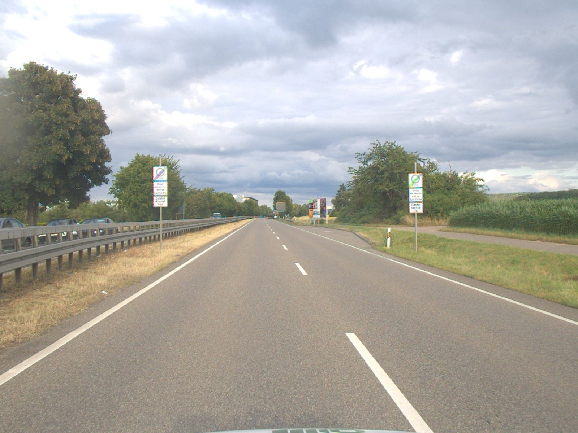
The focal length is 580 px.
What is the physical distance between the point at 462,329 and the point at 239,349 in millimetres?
3333

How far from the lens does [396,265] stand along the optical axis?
18793 mm

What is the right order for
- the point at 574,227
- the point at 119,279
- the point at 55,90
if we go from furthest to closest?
1. the point at 55,90
2. the point at 574,227
3. the point at 119,279

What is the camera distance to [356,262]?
1980 cm

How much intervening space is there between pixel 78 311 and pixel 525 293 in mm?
8635

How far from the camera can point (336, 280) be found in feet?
47.2

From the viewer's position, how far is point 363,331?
25.9 ft

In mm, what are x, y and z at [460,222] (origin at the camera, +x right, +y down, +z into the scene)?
(12981, 413, 44176)

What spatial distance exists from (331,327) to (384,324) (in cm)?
85

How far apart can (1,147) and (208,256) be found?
29941 millimetres

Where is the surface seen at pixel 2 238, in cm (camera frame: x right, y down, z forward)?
(-532, 39, 1083)

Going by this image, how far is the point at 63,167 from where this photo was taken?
159 ft

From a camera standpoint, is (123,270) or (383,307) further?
(123,270)

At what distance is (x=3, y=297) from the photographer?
1073 centimetres

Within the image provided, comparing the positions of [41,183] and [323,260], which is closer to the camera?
[323,260]

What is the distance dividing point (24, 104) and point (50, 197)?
24.6 feet

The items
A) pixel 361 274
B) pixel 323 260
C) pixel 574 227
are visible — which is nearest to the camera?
pixel 361 274

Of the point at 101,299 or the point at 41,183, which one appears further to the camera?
the point at 41,183

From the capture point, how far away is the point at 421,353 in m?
6.66

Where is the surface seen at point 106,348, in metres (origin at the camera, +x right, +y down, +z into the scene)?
(-2.11, 1.45, 6.72)

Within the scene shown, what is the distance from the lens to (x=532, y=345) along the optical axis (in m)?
7.06

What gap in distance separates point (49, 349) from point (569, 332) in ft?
21.9

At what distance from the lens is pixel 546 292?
12383 millimetres
